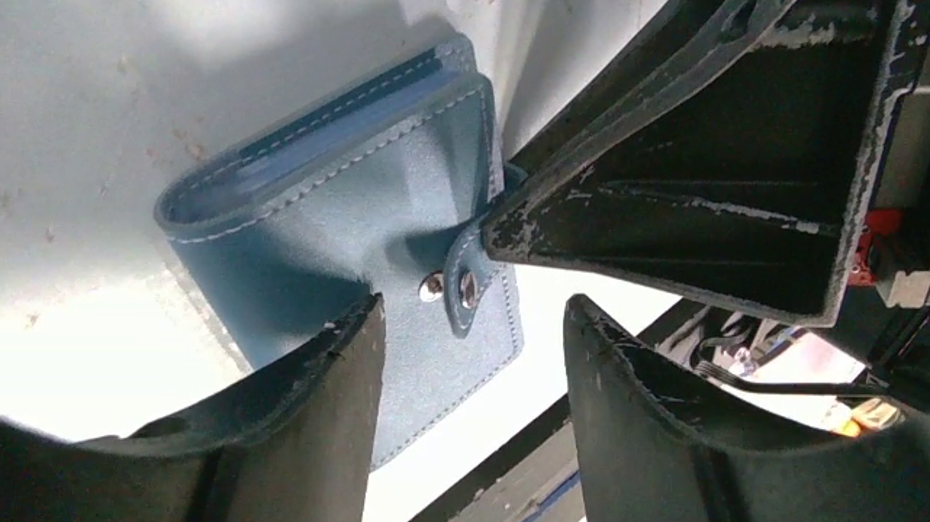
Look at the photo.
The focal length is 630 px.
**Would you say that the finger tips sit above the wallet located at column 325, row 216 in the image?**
no

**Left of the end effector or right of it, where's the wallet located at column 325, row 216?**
left

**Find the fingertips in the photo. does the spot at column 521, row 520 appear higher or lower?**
lower

